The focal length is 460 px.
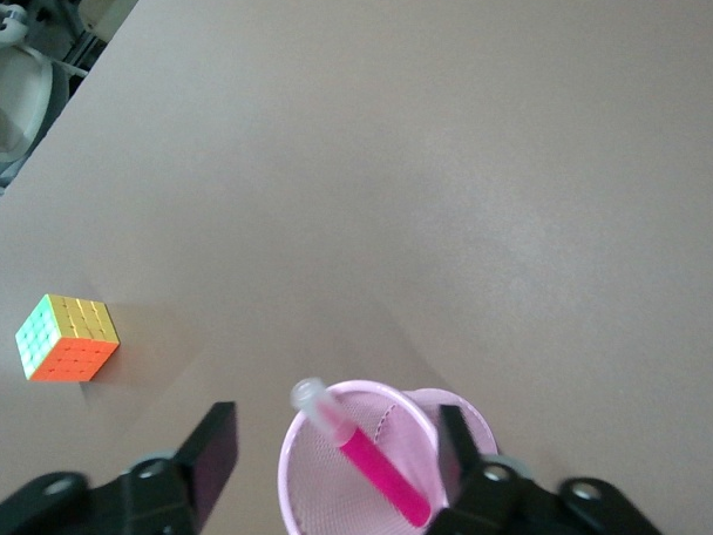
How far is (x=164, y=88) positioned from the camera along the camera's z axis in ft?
1.728

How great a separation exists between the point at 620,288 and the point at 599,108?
0.113 meters

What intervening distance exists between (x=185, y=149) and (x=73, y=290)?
0.714ft

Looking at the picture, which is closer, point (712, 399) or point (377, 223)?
point (712, 399)

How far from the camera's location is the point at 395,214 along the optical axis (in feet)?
1.099

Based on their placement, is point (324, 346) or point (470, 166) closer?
point (470, 166)

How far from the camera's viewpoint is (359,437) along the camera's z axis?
0.664 ft

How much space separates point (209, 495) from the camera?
131mm

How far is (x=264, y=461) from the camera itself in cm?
34.5

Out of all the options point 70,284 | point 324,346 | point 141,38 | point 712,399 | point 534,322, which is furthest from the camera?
point 141,38

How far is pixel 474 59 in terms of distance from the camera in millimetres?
330

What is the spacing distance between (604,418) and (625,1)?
0.843ft

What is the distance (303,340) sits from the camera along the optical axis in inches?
13.82

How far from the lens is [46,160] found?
63.5 cm

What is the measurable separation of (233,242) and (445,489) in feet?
1.052

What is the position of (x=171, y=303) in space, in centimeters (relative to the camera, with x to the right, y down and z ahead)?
(-17.7, 3.4, 43.7)

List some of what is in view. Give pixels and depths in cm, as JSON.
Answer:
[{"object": "pink marker", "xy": [380, 460], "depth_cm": 21.3}, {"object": "pale pink cup", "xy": [300, 499], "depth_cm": 22.7}, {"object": "colour cube", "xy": [68, 338], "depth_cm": 42.1}]

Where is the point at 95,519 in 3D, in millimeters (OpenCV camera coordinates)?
(-59, 57, 103)
